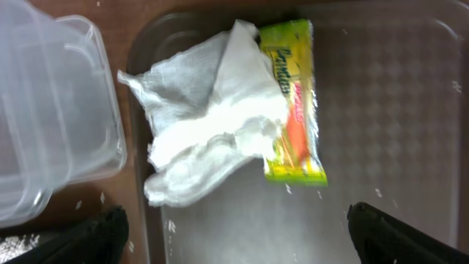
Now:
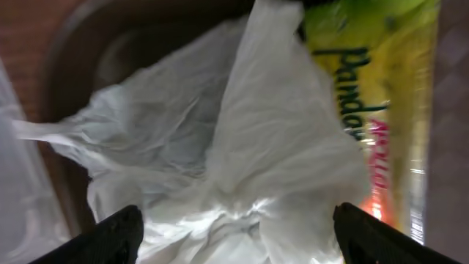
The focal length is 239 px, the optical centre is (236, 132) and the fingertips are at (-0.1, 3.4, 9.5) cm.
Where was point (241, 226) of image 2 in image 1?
[224, 137]
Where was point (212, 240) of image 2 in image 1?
[209, 147]
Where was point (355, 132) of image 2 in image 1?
[285, 88]
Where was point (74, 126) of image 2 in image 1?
[142, 80]
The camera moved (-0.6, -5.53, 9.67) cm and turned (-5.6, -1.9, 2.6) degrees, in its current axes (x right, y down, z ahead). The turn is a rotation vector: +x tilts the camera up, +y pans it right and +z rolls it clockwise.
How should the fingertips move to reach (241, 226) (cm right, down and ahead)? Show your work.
In image 1: (224, 137)
Lens distortion: small
Corrected for the turn = (224, 137) rotated by (5.6, 1.9, -2.6) degrees = (232, 114)
Disparity in y = 114 - 226 = -112 px
Pixels from centre = 114 - 132 = -18 px
Depth = (focal length × move down - pixels from centre × move ahead) / disparity = (239 × (-5.53) - (-18) × 9.67) / (-112) = (-1321.67 - (-174.06)) / (-112) = -1147.61 / (-112) = 10.2 cm
Right of the camera = (x - centre x) × depth / focal length = (241 - 236) × 10.2 / 239 = 0.2 cm
Down from the camera = (y - centre y) × depth / focal length = (226 - 132) × 10.2 / 239 = 4.0 cm
From the fingertips = (right, down, depth) - fingertips = (0.2, 4.0, 10.2) - (-0.1, 3.4, 9.5) = (0.3, 0.6, 0.7) cm
Would closing now pinch that exact spot? yes
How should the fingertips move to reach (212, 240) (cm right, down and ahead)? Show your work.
In image 1: (209, 147)
Lens distortion: small
Corrected for the turn = (209, 147) rotated by (5.6, 1.9, -2.6) degrees = (217, 125)
Disparity in y = 125 - 240 = -115 px
Pixels from centre = 125 - 132 = -7 px
Depth = (focal length × move down - pixels from centre × move ahead) / disparity = (239 × (-5.53) - (-7) × 9.67) / (-115) = (-1321.67 - (-67.69)) / (-115) = -1253.98 / (-115) = 10.9 cm
Right of the camera = (x - centre x) × depth / focal length = (212 - 236) × 10.9 / 239 = -1.1 cm
Down from the camera = (y - centre y) × depth / focal length = (240 - 132) × 10.9 / 239 = 4.9 cm
From the fingertips = (right, down, depth) - fingertips = (-1.1, 4.9, 10.9) - (-0.1, 3.4, 9.5) = (-1.0, 1.5, 1.4) cm
Would closing now pinch that exact spot? no
